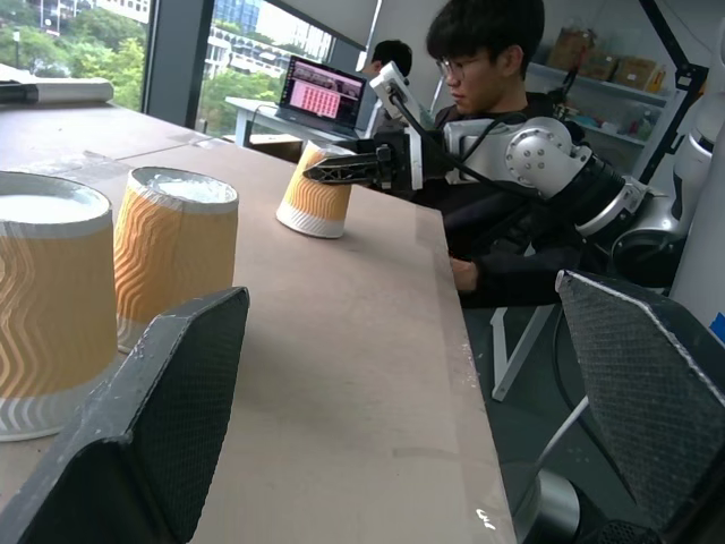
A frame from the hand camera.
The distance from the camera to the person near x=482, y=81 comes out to 34 in.
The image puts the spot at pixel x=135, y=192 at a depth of 9 in.
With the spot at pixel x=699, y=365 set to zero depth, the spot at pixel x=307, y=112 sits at 60 in.
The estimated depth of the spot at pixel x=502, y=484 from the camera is 9 in.
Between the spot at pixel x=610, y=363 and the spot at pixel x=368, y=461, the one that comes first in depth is the spot at pixel x=610, y=363.
